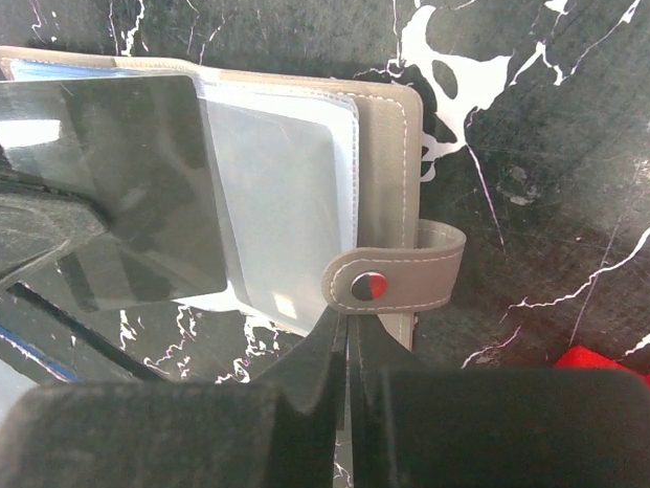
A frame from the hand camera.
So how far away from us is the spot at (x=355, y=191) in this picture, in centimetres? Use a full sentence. As far as I can tell, the spot at (x=355, y=191) is 12.5 cm from the camera.
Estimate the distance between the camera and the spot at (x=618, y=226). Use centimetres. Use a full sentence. The estimated depth of the spot at (x=618, y=226) from the camera is 11.0 cm.
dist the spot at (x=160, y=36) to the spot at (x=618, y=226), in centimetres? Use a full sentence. As the crow flies, the spot at (x=160, y=36) to the spot at (x=618, y=226) is 14.1 cm.
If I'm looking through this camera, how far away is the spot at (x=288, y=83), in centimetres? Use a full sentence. The distance from the camera to the spot at (x=288, y=83) is 12.2 cm.
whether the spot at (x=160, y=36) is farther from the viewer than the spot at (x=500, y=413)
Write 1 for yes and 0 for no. 1
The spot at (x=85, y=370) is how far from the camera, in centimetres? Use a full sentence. The spot at (x=85, y=370) appears at a camera distance of 34.4 cm.
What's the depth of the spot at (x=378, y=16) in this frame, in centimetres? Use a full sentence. Relative to the camera, the spot at (x=378, y=16) sits at a depth of 10.9 cm.
